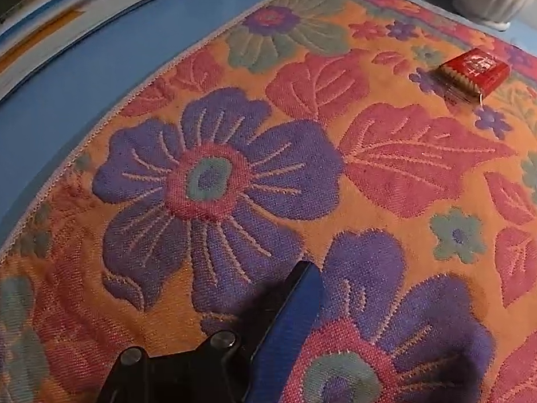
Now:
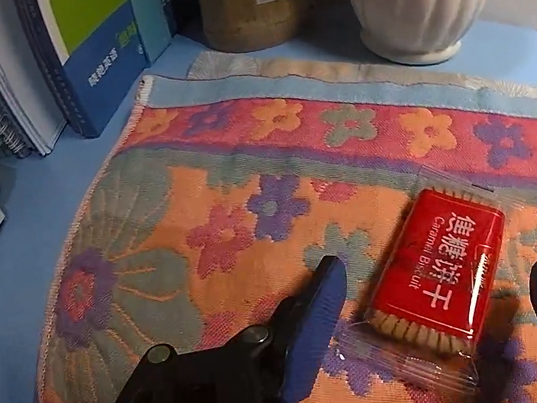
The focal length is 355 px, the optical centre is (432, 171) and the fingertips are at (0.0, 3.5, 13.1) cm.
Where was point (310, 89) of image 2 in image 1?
[424, 5]
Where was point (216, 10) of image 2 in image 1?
out of view
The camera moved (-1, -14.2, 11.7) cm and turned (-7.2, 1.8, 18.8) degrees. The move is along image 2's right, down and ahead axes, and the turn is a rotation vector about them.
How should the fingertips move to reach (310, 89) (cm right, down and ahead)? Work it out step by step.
Match in image 1: (424, 5)
Lens distortion: too large to triangulate
Depth by eye ≈ 17.5 cm
Right of the camera ≈ -6.4 cm
Down from the camera ≈ -4.3 cm
Offset = (right, down, depth) − fingertips = (-6.4, -4.3, 17.5) − (0.0, 3.5, 13.1) = (-6.4, -7.8, 4.4) cm
Would closing now pinch that exact spot? no
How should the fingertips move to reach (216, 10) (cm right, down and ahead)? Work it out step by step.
Match in image 1: out of view, so can't triangulate
Depth by eye ≈ 19.2 cm
Right of the camera ≈ -14.9 cm
Down from the camera ≈ -11.1 cm
Offset = (right, down, depth) − fingertips = (-14.9, -11.1, 19.2) − (0.0, 3.5, 13.1) = (-14.9, -14.6, 6.1) cm
Would closing now pinch that exact spot? no
